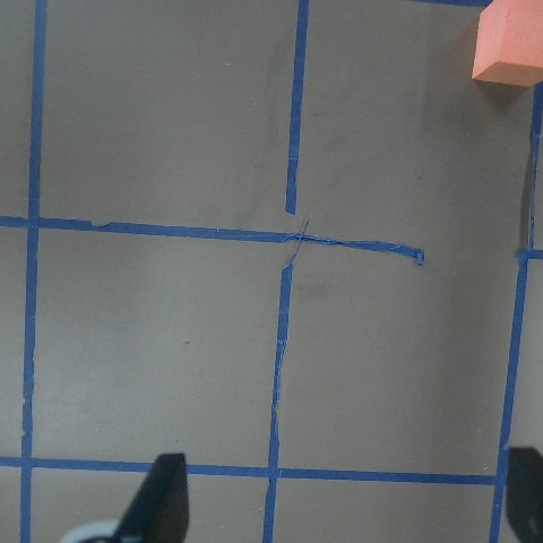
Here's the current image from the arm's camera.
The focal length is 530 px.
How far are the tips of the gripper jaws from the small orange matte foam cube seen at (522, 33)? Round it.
Approximately 0.43 metres.
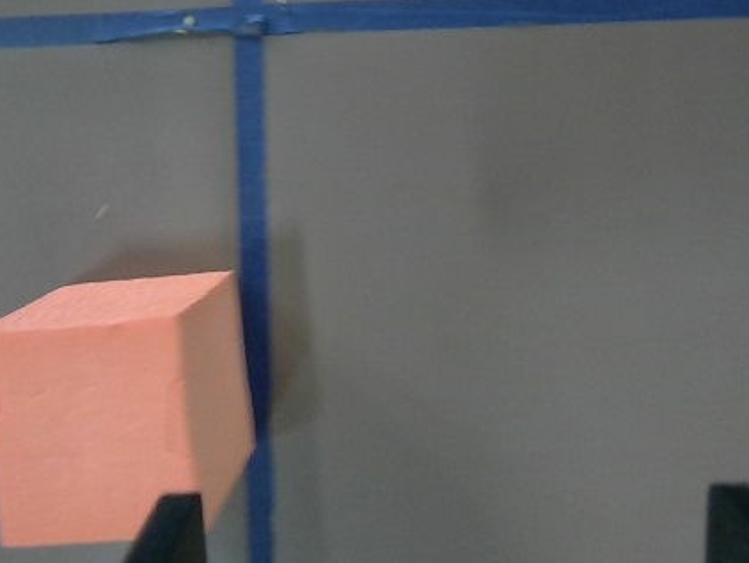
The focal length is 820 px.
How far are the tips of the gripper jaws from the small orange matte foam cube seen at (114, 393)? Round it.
Approximately 0.11 metres.
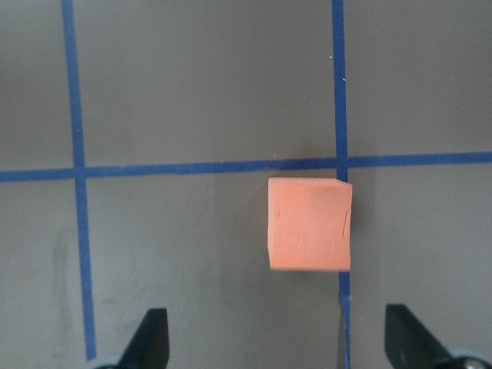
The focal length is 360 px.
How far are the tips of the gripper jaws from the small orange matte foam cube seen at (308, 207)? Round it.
Approximately 0.11 metres.
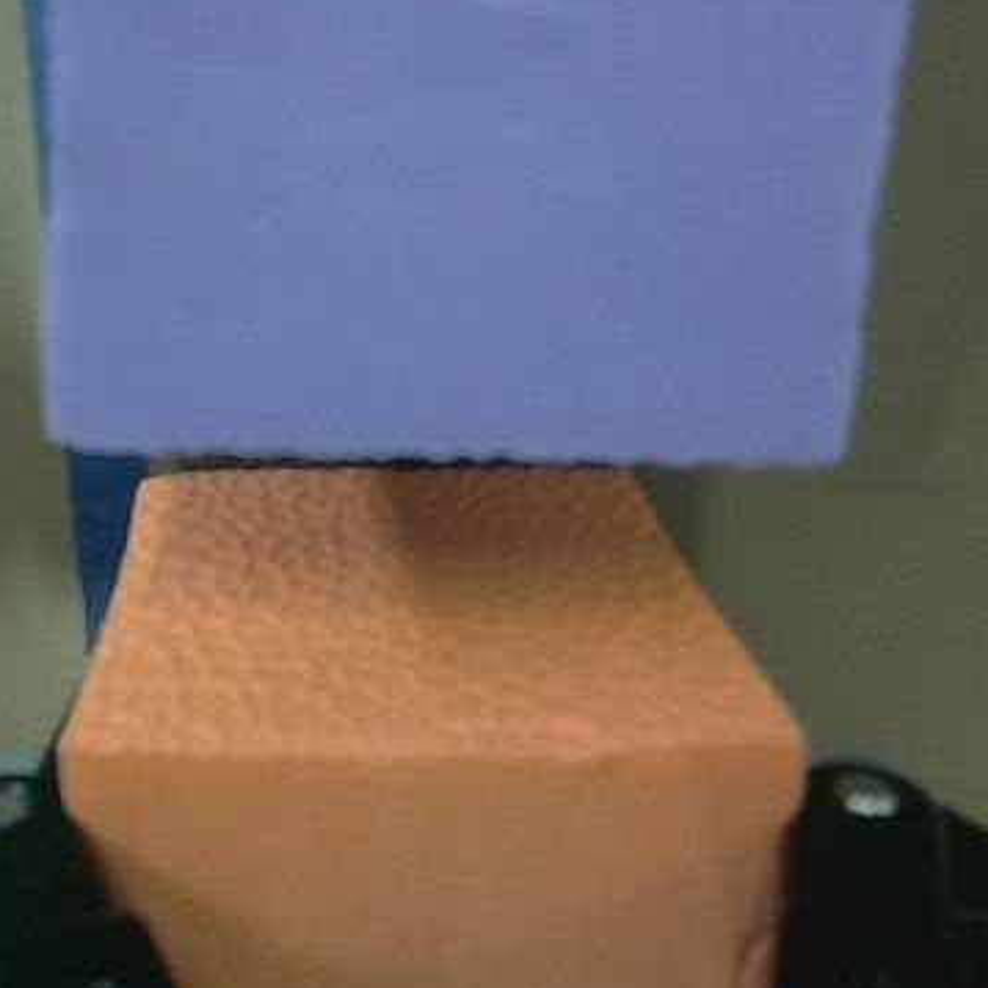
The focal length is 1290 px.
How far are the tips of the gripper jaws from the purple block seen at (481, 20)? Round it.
Approximately 0.10 metres.
